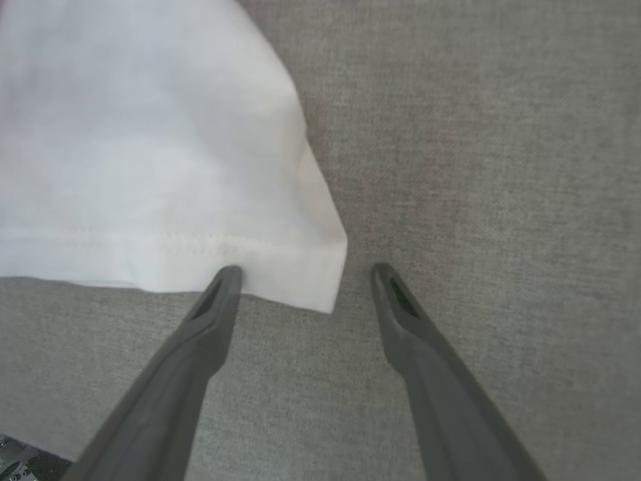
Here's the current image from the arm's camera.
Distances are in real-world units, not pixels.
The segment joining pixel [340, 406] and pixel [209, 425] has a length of 4.8 centimeters.
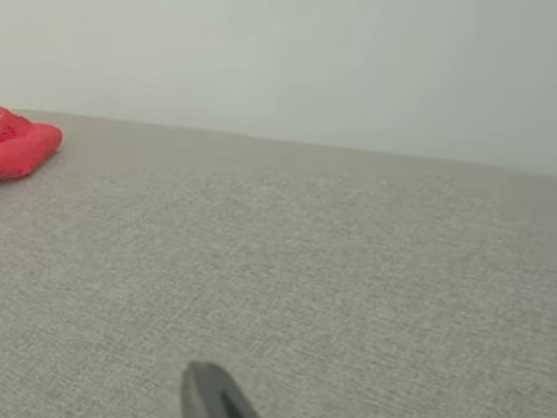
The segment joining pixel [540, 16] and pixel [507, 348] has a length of 32.7 centimeters.
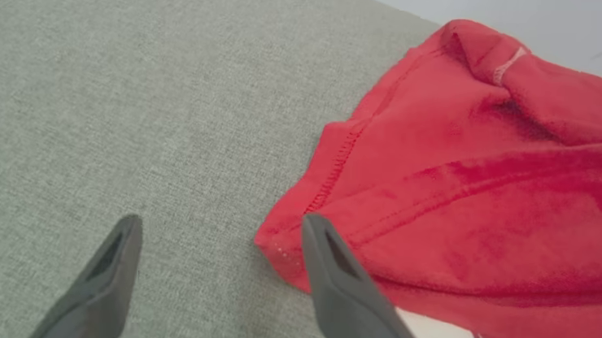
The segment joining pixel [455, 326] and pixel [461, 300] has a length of 1.1 centimeters.
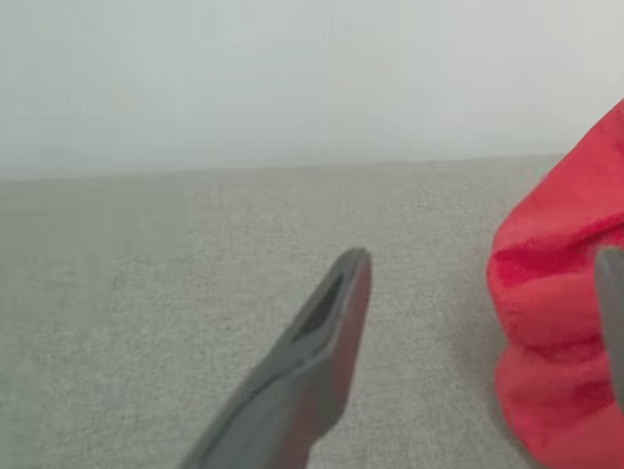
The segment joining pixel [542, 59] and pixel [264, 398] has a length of 56.9 centimeters.
